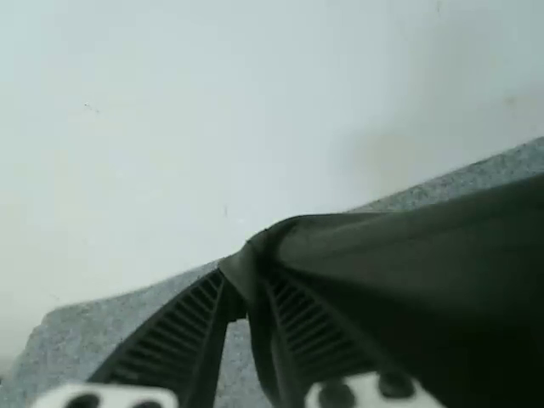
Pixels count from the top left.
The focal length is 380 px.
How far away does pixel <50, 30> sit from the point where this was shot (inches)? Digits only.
9.4
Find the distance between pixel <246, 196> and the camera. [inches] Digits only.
13.0
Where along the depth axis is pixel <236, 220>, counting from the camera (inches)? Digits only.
13.7
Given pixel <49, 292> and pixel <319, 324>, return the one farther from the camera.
pixel <49, 292>
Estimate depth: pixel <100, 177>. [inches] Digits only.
12.5
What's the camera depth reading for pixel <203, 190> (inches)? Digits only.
12.9
